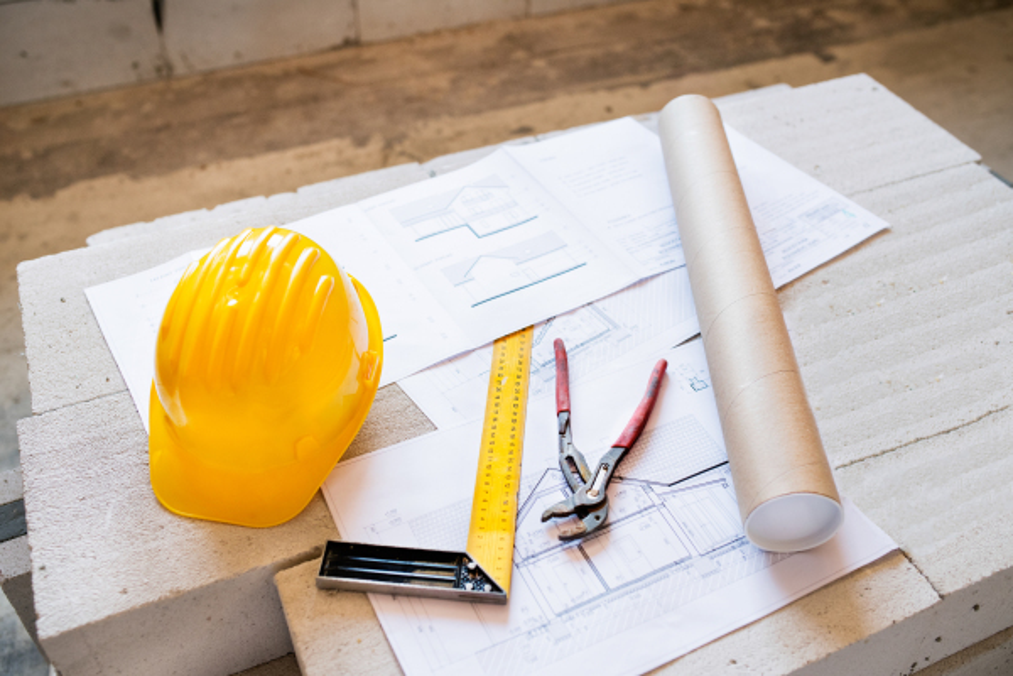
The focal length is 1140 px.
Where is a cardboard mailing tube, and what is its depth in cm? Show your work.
Position in the image: (745, 342)
Edges: (681, 98), (802, 548)
Size in the image = sqrt((802 - 681)^2 + (548 - 98)^2) = 466 px
True size: about 44.1 cm
Depth = focal length * true size / size in the image = 1140 * 44.1 / 466 = 107.9 cm
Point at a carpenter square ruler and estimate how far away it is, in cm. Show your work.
Position in the image: (487, 509)
Edges: (402, 594), (530, 327)
Size in the image = sqrt((530 - 402)^2 + (594 - 327)^2) = 296 px
True size: about 26.3 cm
Depth = focal length * true size / size in the image = 1140 * 26.3 / 296 = 101.3 cm
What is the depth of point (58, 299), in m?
1.238
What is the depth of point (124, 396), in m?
1.142
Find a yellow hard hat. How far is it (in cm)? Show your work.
Position in the image: (260, 377)
Edges: (213, 519), (304, 239)
Size in the image = sqrt((304 - 213)^2 + (519 - 239)^2) = 294 px
True size: about 26.0 cm
Depth = focal length * true size / size in the image = 1140 * 26.0 / 294 = 100.8 cm
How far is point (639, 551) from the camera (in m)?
1.022
